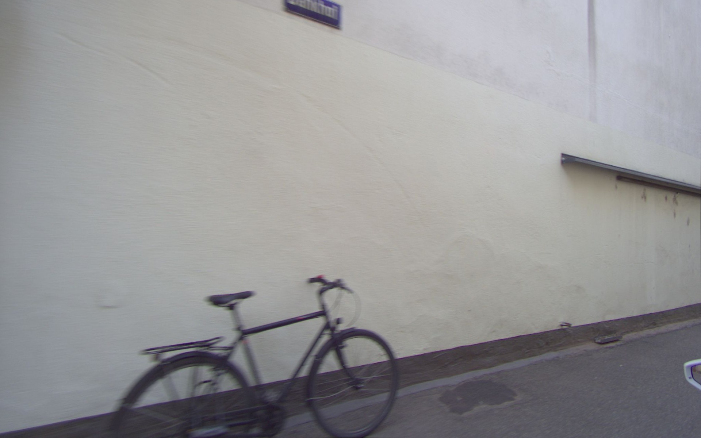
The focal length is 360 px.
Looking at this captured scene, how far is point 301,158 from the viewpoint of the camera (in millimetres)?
2737

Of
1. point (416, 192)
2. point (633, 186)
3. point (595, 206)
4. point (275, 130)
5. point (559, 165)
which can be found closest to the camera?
point (275, 130)

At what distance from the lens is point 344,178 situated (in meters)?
2.94

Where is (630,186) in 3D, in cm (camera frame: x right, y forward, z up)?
(417, 541, 51)

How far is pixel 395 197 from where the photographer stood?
3.19m

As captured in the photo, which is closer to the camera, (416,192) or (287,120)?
(287,120)

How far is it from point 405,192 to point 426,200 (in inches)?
11.1

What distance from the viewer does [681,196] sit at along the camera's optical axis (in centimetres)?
640

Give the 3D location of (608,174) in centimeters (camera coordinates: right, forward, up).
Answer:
(363, 511, 64)

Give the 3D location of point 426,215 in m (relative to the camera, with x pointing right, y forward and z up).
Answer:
(0.69, 3.38, 0.06)

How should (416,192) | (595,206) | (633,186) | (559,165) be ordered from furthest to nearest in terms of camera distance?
(633,186), (595,206), (559,165), (416,192)

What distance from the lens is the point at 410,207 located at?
3.28 metres

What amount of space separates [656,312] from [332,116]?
21.2ft

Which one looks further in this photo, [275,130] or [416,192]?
[416,192]

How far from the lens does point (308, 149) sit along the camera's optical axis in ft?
9.02

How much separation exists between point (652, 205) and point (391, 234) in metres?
5.22

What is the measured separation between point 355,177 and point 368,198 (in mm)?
201

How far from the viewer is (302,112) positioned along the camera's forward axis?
8.91ft

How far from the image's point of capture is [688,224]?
260 inches

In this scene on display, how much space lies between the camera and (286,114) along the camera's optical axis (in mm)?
2662

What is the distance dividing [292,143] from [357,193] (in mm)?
671

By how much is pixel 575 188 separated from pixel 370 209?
3.19 meters

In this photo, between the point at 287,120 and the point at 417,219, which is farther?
the point at 417,219
